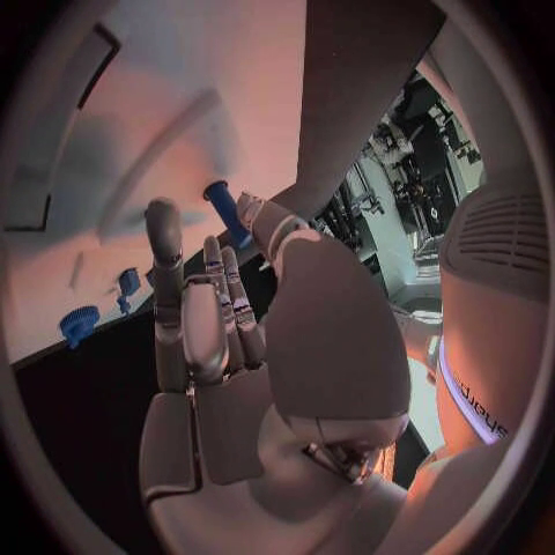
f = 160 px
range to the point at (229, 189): 131 millimetres.
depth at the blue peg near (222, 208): 109 millimetres.
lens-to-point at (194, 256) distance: 234 millimetres.
